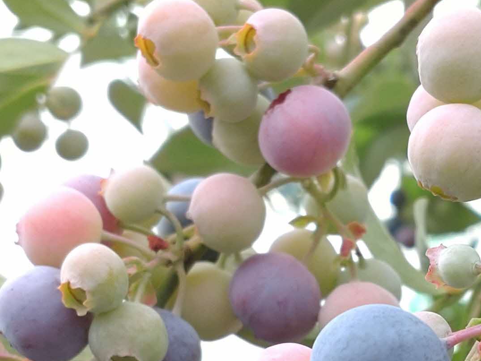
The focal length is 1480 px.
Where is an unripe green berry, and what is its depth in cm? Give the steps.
Position in the image: (129, 338)
Edge pixels: (89, 336), (169, 341)
Span in pixels = √((169 − 89)² + (341 − 336)²) = 80 px
Physical span ≈ 1.1 cm
Depth = focal length × physical span / span in pixels = 1480 × 1.1 / 80 = 20.4 cm
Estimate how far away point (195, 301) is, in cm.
24.0
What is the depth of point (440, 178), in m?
0.181
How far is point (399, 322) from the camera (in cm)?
15.9
